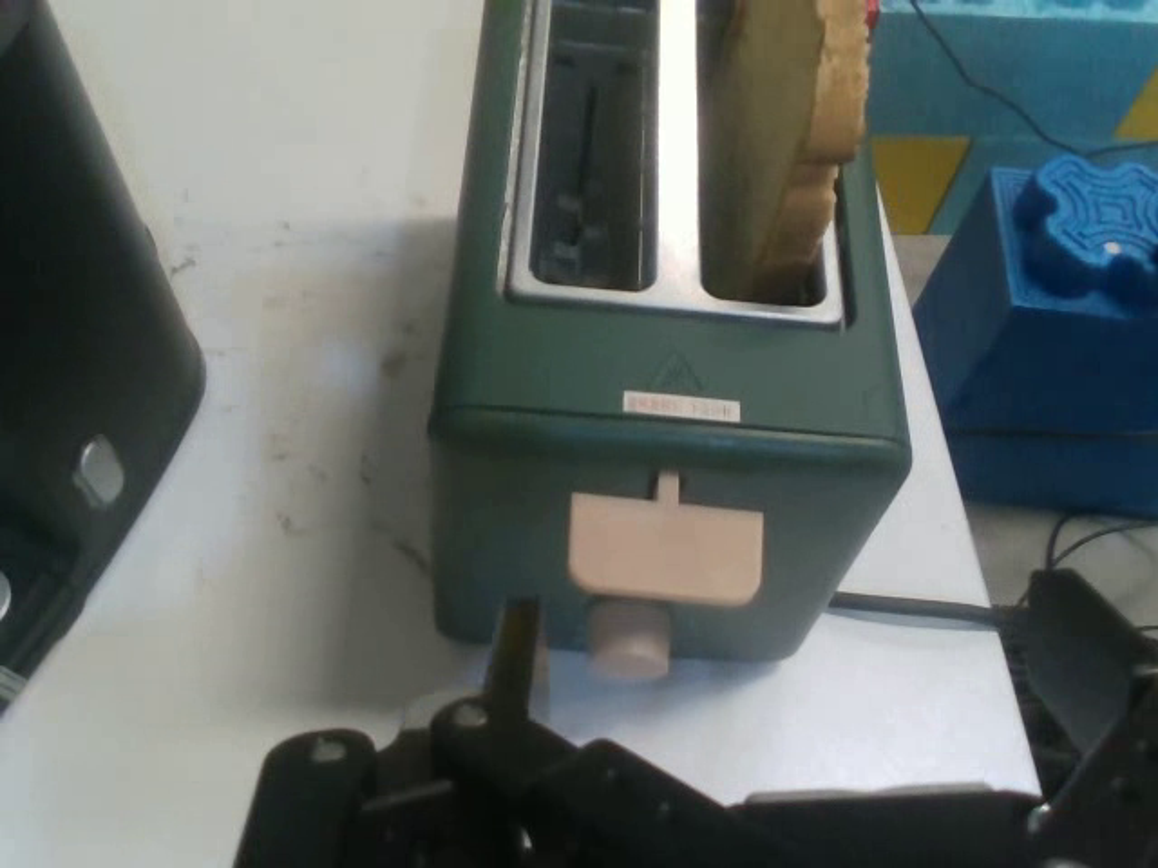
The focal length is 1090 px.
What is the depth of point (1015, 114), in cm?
114.4
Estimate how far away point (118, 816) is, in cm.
36.2
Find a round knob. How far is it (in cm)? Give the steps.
Position in the image: (628, 639)
Opposite edges: (588, 640), (670, 640)
Span in the image = 670 − 588 = 82 px
Physical span ≈ 2.4 cm
Distance = focal length × physical span / span in the image = 1090 × 2.4 / 82 = 31.9 cm
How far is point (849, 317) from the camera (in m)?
0.31
